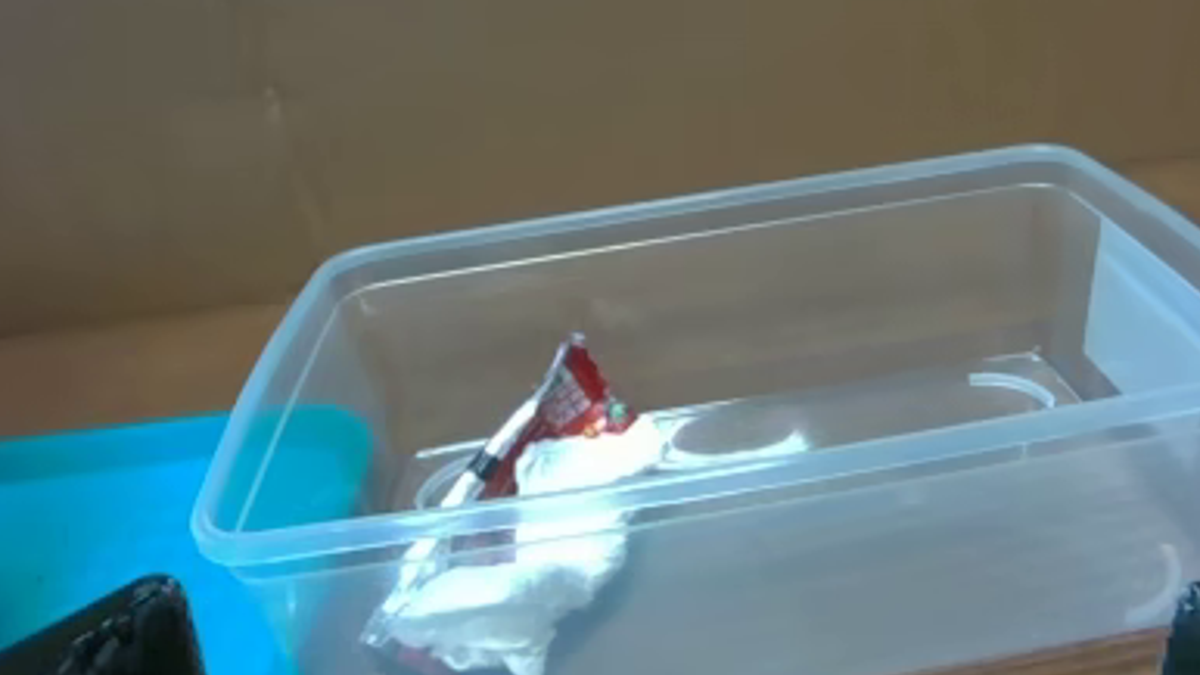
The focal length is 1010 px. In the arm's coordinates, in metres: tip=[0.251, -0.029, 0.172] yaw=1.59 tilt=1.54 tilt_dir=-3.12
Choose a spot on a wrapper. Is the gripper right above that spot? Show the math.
Wrapper: pixel (523, 539)
Going straight down, the gripper lands: below the image
Offset right in the image ≈ -0.052 m
Offset up in the image ≈ 0.130 m
Image right, in the arm's axes = (cos(yaw), sin(yaw)) = (cos(1.59), sin(1.59)) = (-0.019, 1.000)
Image up, in the arm's axes = (-sin(yaw), cos(yaw)) = (-1.000, -0.019)
Move = offset right · image right + offset up · image up = -0.052 · (-0.019, 1.000) + 0.130 · (-1.000, -0.019) = (-0.129, -0.054) m
New position = tip + move = (0.251, -0.029) + (-0.129, -0.054) = (0.122, -0.083) m
Distance to move = √((-0.129)² + (-0.054)²) = 0.140 m
Lined up (within 0.02 m)? 0.140 ≥ 0.02, so no
